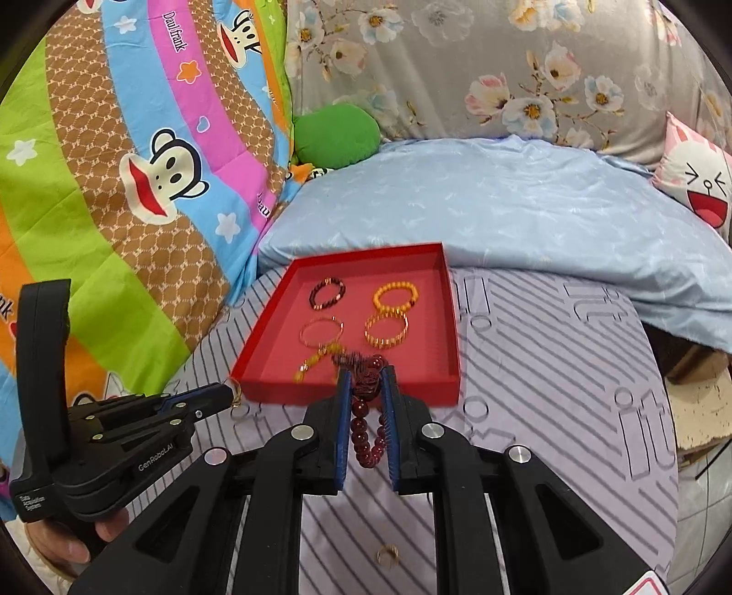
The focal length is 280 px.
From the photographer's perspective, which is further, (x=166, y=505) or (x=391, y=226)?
(x=391, y=226)

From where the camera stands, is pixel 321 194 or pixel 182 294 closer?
pixel 182 294

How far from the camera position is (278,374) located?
337mm

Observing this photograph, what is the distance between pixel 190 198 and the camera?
434mm

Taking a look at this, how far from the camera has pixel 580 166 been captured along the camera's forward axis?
25.24 inches

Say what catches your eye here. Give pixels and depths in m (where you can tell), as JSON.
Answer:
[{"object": "striped sheet", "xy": [549, 389], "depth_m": 0.239}, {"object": "red tray", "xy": [284, 389], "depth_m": 0.272}, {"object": "colourful monkey blanket", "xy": [137, 182]}, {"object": "pale blue quilt", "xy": [503, 205], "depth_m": 0.491}, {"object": "green plush", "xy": [336, 134], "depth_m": 0.899}, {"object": "ring", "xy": [237, 397]}]

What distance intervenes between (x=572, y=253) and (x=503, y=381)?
253 mm

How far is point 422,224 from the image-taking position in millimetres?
484

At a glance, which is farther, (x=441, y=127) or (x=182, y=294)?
(x=441, y=127)

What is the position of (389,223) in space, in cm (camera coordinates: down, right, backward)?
(-15.7, 4.0, -50.7)

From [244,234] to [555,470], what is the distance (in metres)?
0.625

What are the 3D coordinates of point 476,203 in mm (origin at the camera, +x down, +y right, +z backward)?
(-212, 219, -517)

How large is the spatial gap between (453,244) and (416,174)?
1.299 feet

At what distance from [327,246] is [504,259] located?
0.300 m

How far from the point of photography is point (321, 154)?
89.9cm

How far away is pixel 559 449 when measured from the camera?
0.191 metres

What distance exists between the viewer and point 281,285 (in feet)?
1.347

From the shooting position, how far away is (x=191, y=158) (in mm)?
441
